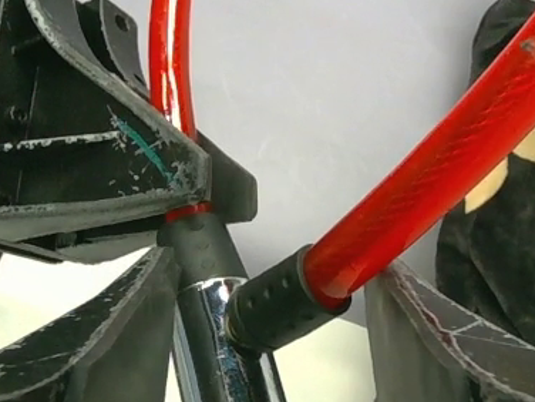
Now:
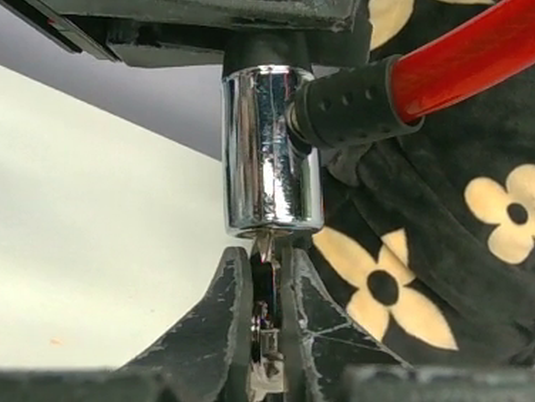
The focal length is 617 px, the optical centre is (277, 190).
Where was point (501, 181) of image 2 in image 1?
out of view
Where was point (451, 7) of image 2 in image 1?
out of view
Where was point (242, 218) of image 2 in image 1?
moved
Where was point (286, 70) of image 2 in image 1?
moved
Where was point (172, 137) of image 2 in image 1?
hidden
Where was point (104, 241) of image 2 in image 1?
out of view
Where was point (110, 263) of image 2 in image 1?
out of view
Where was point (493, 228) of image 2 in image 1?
out of view
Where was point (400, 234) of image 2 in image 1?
out of view
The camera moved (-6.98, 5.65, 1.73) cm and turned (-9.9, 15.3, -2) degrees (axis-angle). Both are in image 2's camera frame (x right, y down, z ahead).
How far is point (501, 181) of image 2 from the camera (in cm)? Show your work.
In image 1: out of view, so can't triangulate
Depth by eye ≈ 57.1 cm
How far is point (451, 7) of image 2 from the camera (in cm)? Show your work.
In image 1: out of view, so can't triangulate
Depth by eye ≈ 56.4 cm
